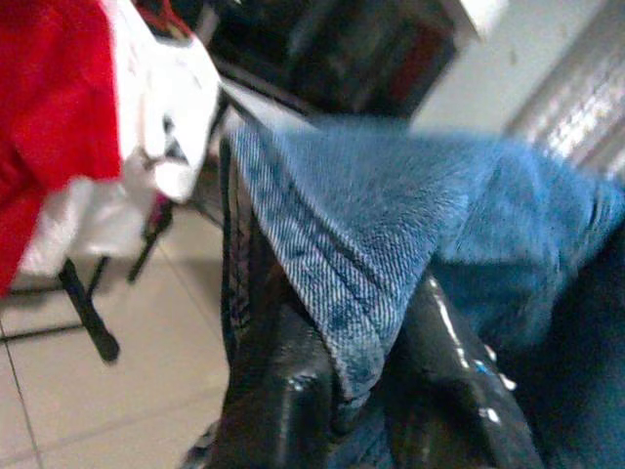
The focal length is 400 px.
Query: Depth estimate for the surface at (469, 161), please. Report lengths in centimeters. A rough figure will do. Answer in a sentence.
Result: The surface at (469, 161) sits about 9 cm away.
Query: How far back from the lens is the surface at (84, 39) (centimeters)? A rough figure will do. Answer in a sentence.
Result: It's 55 cm away.
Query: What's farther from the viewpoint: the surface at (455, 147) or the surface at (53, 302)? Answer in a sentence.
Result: The surface at (53, 302) is more distant.
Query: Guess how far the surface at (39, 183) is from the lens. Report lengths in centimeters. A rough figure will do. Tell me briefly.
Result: Around 62 cm.
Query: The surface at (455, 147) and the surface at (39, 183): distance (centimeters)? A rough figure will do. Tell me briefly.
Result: roughly 70 cm
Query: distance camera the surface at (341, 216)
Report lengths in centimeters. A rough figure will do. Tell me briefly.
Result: Approximately 7 cm.
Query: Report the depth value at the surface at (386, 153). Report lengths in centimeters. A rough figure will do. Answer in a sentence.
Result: The depth is 9 cm.
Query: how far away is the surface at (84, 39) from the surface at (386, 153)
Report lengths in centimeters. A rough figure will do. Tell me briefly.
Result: About 62 cm.
